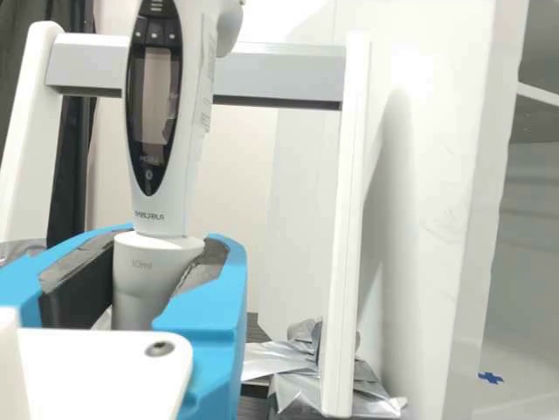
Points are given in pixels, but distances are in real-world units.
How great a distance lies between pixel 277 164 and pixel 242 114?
559mm

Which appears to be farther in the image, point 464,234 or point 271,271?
point 271,271

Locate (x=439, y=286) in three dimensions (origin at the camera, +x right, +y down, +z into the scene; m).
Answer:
(0.115, 0.057, 0.282)

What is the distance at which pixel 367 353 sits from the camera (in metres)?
0.350

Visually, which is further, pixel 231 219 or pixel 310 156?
pixel 231 219

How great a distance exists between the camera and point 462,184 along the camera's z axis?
0.268m

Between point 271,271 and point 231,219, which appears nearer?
point 271,271

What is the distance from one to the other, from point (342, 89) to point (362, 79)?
0.67 inches

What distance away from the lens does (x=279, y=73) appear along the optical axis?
312 millimetres

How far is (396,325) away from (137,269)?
262 mm

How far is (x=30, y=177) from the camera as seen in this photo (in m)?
0.311

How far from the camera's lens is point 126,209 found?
3.638 feet

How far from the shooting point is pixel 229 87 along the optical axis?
31.4 cm

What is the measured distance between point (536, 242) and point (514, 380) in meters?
0.191

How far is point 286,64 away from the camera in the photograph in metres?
0.312

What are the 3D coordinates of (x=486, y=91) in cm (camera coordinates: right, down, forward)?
(13.6, -7.9, 25.7)

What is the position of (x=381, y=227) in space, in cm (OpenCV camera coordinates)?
(8.8, 1.6, 34.3)

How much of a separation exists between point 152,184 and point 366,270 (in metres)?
0.283

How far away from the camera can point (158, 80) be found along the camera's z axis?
10.1cm

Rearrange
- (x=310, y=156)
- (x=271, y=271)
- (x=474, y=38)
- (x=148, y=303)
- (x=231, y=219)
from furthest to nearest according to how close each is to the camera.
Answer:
(x=231, y=219) > (x=271, y=271) > (x=310, y=156) > (x=474, y=38) > (x=148, y=303)

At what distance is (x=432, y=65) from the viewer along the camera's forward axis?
0.298m

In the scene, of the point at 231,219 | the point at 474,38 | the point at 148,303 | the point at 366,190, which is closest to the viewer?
the point at 148,303

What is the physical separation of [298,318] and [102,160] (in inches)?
35.23
